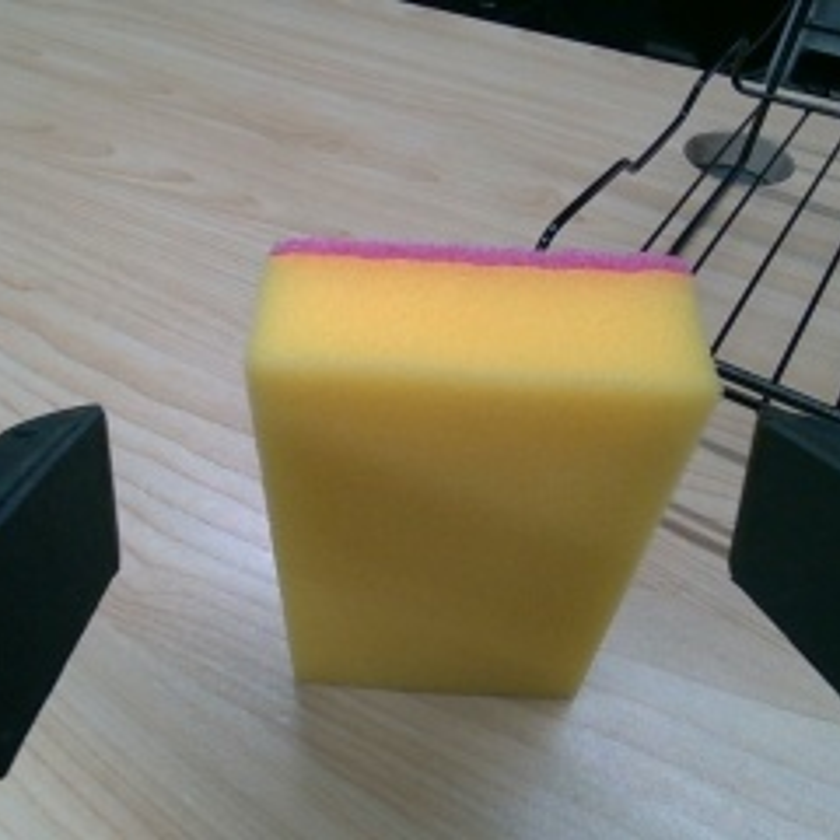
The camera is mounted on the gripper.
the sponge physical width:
0.067 m
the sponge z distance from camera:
0.123 m
